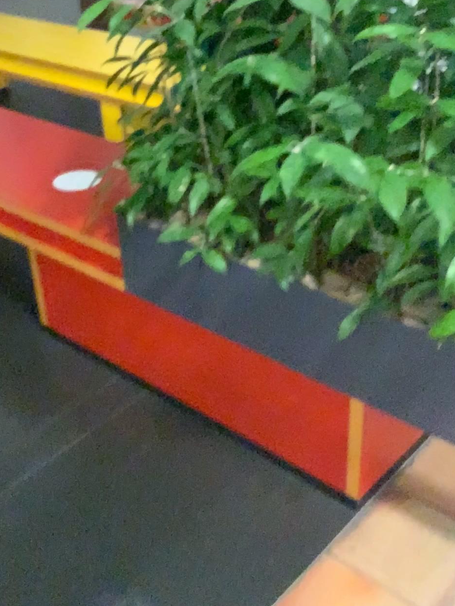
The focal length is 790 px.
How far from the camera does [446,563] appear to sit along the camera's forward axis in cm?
164

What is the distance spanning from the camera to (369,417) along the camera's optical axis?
1.66 meters

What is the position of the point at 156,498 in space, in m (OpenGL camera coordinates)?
(-0.16, -0.44, -1.82)

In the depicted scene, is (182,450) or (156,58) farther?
(182,450)

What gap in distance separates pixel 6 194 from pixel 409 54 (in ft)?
4.46

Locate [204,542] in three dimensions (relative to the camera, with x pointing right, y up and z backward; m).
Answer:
(-0.05, -0.51, -1.71)

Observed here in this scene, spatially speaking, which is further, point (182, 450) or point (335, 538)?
point (182, 450)

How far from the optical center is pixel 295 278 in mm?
1532

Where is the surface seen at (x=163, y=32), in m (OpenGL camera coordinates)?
(-0.14, 0.59, -1.70)

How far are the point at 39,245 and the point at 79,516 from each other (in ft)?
2.49

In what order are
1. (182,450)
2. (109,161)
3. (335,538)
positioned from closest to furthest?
(335,538)
(182,450)
(109,161)

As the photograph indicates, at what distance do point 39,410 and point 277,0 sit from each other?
48.1 inches

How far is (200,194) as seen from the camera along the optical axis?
162 cm

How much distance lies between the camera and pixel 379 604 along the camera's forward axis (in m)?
1.57

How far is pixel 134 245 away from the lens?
1.87m

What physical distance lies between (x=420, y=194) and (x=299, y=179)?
0.18 metres

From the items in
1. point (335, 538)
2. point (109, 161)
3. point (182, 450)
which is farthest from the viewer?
point (109, 161)

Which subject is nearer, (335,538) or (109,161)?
(335,538)

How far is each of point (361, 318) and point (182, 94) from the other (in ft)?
1.92

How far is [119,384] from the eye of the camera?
217 cm

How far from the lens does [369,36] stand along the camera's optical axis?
47.6 inches

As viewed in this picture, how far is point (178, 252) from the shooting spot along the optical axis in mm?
1746

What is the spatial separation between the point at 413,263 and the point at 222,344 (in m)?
0.58
